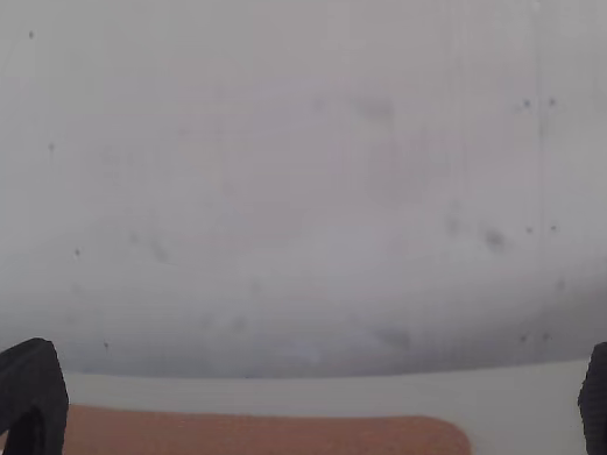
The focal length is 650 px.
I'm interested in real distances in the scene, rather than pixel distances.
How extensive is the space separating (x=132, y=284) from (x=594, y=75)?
67.0 cm

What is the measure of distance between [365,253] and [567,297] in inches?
11.19

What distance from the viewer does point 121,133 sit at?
787 millimetres

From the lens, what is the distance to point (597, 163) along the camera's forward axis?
733 millimetres

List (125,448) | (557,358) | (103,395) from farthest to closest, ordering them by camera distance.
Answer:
1. (557,358)
2. (103,395)
3. (125,448)

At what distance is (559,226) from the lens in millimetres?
770

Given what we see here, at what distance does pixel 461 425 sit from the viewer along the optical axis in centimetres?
46.4

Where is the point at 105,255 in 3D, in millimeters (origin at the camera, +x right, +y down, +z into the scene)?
(-276, 39, 853)

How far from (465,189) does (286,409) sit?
15.25 inches

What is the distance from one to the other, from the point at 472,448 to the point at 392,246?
396 mm

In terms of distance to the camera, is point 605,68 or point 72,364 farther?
point 72,364

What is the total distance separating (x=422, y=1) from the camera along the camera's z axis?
68.6cm

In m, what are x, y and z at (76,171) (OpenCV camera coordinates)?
(-0.307, -0.074, 0.813)

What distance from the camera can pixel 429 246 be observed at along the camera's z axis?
80.0 cm

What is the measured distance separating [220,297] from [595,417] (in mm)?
785

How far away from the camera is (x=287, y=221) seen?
809 mm

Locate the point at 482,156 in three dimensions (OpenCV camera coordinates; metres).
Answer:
(0.216, -0.086, 0.750)

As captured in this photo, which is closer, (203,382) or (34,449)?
(34,449)

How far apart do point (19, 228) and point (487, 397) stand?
689 mm

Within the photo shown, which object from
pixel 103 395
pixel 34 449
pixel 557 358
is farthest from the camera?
pixel 557 358

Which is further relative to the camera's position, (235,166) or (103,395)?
(235,166)

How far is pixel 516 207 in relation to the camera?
0.768m

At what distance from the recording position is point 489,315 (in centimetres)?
82.2
